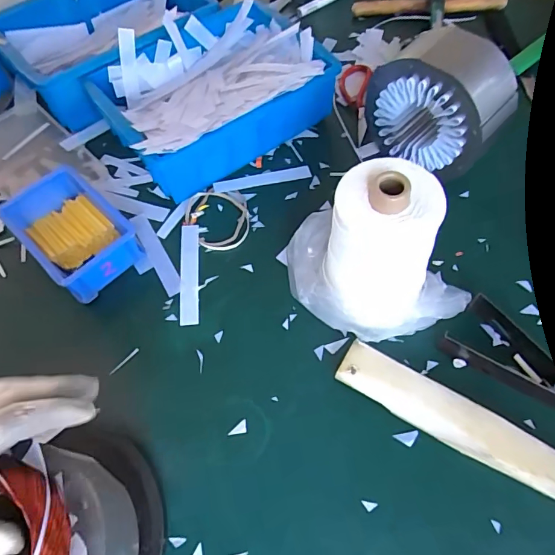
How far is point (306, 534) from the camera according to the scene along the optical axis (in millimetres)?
366

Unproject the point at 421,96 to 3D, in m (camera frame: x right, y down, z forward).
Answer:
(0.156, -0.196, 0.462)

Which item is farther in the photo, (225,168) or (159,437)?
(225,168)

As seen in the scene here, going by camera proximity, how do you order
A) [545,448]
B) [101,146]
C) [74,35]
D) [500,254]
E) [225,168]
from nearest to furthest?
[545,448] < [500,254] < [225,168] < [101,146] < [74,35]

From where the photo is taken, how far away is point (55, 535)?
0.848 ft

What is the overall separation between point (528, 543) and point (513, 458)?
0.069m

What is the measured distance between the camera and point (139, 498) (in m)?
0.379

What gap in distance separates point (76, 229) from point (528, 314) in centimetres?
52.0

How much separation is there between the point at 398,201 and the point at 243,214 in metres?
0.251

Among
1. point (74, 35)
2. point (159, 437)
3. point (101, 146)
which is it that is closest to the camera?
point (159, 437)

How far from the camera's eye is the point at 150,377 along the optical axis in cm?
44.0

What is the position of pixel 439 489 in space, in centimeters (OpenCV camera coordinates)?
(14.2, 18.7, 37.6)

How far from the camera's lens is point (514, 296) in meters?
0.465

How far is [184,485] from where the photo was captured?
15.36 inches

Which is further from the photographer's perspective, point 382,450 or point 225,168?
point 225,168

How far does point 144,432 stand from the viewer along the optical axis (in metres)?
0.409

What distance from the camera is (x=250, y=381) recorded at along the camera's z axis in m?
0.432

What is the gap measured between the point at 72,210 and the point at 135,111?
14.5 cm

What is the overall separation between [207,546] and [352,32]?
2.425ft

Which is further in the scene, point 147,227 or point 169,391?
point 147,227

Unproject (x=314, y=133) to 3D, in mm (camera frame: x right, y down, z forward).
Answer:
(53, -205, 606)

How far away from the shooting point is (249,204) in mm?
543

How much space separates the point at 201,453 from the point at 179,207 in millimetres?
292
